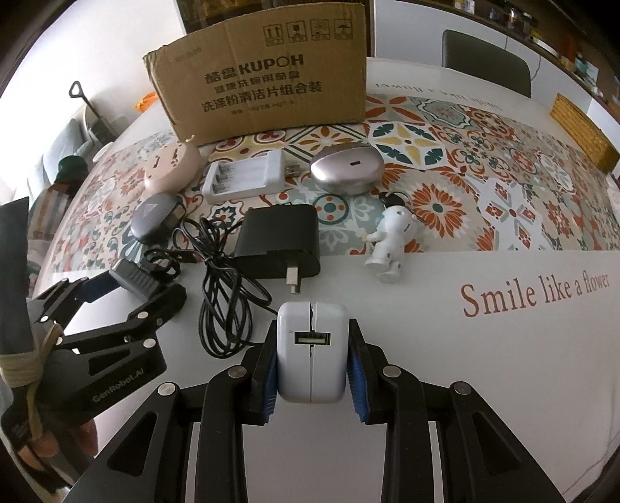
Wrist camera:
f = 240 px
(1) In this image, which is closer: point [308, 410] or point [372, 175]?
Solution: Looks like point [308, 410].
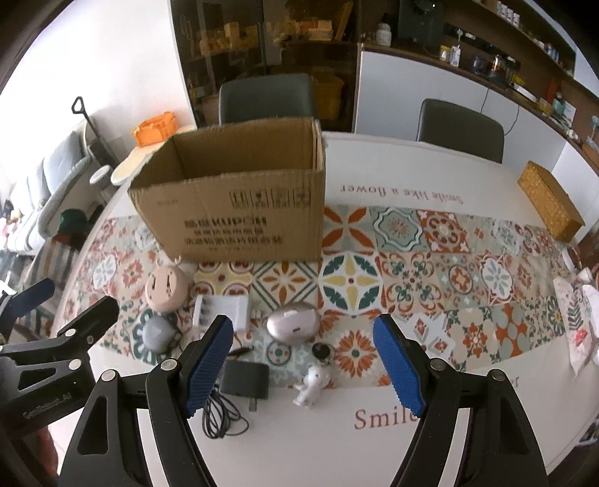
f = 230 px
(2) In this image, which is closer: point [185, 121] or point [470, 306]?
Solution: Looks like point [470, 306].
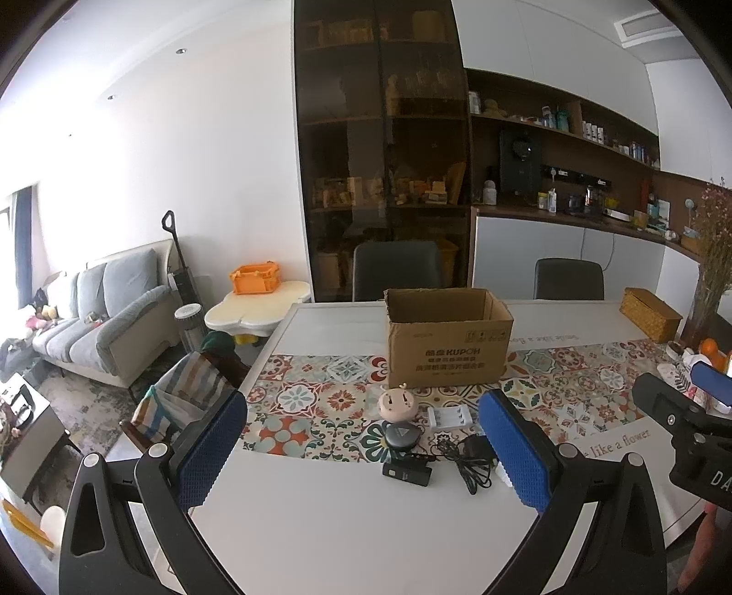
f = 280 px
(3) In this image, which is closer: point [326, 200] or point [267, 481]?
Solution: Looks like point [267, 481].
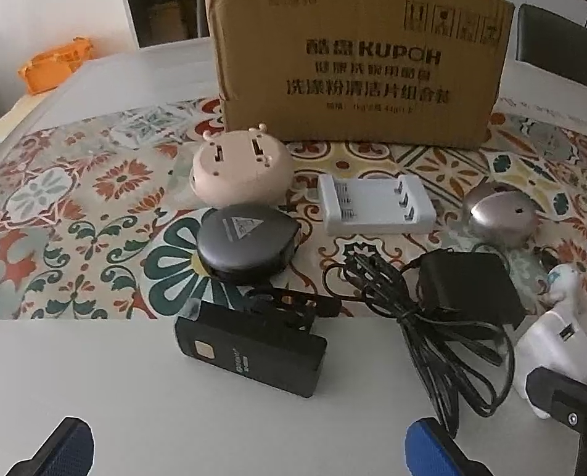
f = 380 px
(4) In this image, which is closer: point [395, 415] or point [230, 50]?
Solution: Looks like point [395, 415].
